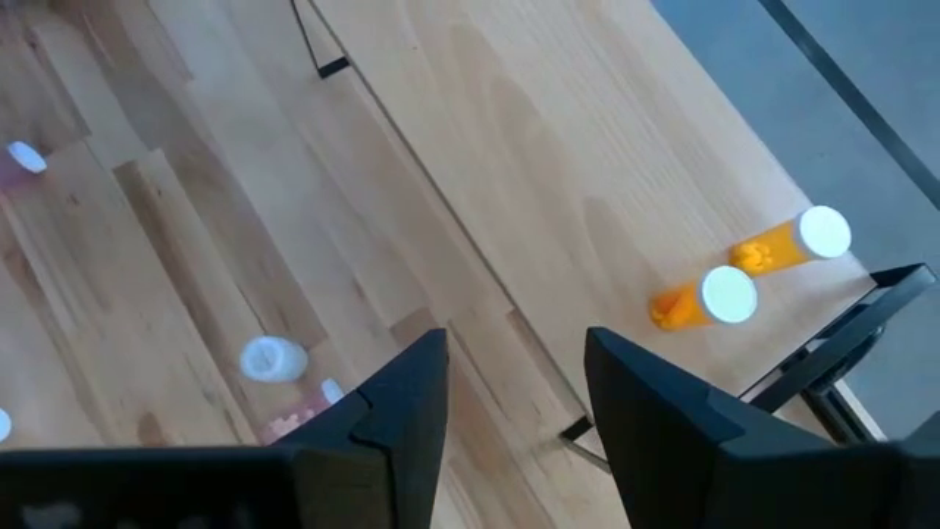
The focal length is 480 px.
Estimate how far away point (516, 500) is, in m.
0.389
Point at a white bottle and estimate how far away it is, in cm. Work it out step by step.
Pixel: (275, 360)
Edges: (274, 337), (274, 381)
Size in the image = 381 - 337 = 44 px
True size ~ 3.1 cm
Depth = focal length * true size / size in the image = 480 * 3.1 / 44 = 33.8 cm
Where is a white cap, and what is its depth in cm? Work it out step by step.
Pixel: (726, 287)
Edges: (706, 273), (750, 316)
Size in the image = sqrt((750 - 706)**2 + (316 - 273)**2) = 62 px
True size ~ 2.7 cm
Depth = focal length * true size / size in the image = 480 * 2.7 / 62 = 20.9 cm
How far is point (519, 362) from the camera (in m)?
0.416
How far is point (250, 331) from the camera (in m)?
0.397
